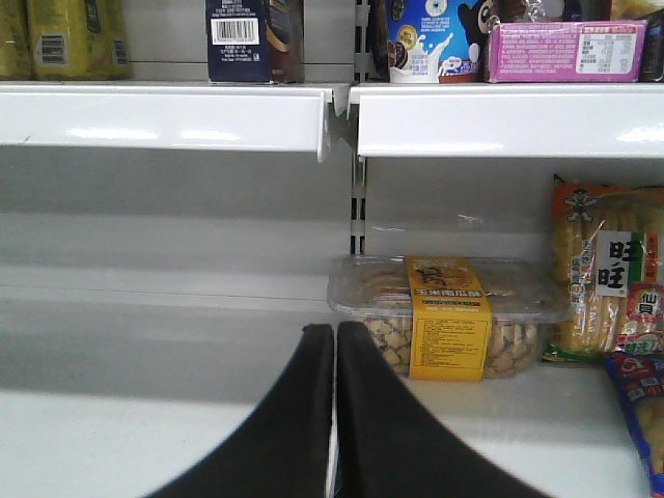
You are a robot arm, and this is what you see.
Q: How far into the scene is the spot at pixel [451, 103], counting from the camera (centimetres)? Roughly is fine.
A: 23 centimetres
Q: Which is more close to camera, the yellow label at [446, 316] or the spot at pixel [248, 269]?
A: the yellow label at [446, 316]
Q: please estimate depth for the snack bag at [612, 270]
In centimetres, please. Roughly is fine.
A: 55 centimetres
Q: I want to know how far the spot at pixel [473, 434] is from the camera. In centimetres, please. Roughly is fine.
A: 46 centimetres
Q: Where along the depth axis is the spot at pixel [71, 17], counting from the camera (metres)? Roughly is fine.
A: 0.48 metres
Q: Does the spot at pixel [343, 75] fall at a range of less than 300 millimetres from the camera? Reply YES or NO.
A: NO
